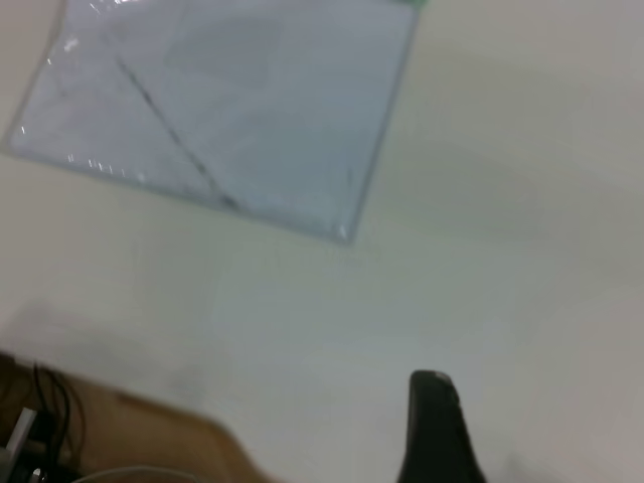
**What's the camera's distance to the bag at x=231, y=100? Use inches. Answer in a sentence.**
Looking through the camera, the bag at x=231, y=100 is about 20.6 in away.

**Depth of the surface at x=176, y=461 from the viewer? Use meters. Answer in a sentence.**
The surface at x=176, y=461 has a depth from the camera of 1.333 m.

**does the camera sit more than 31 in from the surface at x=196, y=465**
yep

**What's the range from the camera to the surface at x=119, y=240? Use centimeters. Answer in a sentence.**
Measured from the camera, the surface at x=119, y=240 is 49.7 cm away.

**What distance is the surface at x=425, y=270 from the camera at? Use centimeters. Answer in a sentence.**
The surface at x=425, y=270 sits 46.3 cm from the camera.

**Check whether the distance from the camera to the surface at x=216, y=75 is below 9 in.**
nope

